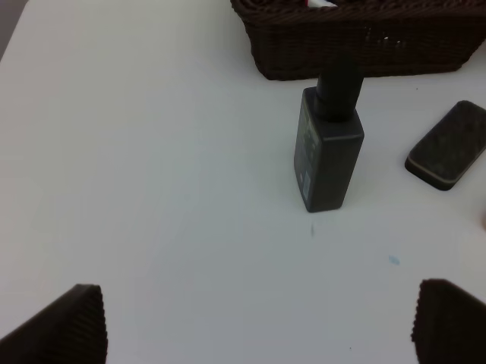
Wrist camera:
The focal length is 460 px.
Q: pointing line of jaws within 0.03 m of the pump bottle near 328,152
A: nope
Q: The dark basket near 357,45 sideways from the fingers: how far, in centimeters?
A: right by 11.1 cm
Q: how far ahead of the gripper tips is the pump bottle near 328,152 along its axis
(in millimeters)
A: 224 mm
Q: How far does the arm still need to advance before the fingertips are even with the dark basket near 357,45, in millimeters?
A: 388 mm
